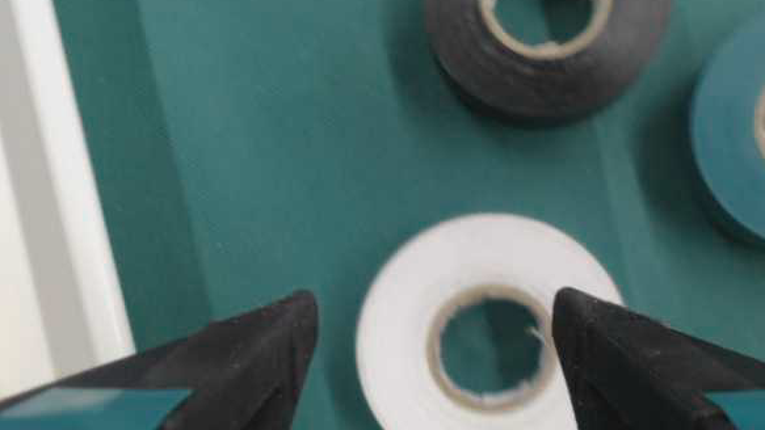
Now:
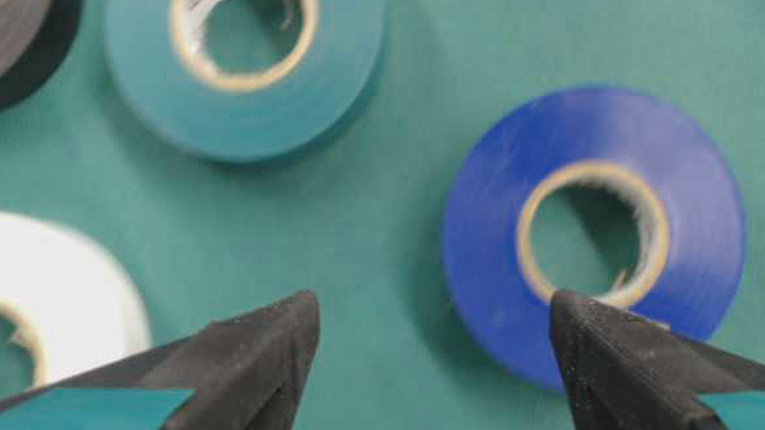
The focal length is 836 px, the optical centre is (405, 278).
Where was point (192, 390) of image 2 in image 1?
on the gripper
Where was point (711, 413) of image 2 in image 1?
on the gripper
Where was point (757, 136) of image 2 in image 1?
out of view
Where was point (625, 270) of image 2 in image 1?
out of view
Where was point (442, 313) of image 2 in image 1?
out of view
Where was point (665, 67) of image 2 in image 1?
out of view
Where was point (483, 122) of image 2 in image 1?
out of view
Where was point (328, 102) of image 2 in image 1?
out of view
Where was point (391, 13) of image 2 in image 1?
out of view
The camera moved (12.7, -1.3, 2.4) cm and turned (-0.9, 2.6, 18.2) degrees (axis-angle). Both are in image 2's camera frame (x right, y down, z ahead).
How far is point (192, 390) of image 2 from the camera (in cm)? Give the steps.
Match in image 1: it moves with the camera, so can't triangulate
Depth by eye ≈ 10.4 cm
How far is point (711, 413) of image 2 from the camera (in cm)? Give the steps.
Match in image 1: it moves with the camera, so can't triangulate
Depth by eye ≈ 9.7 cm
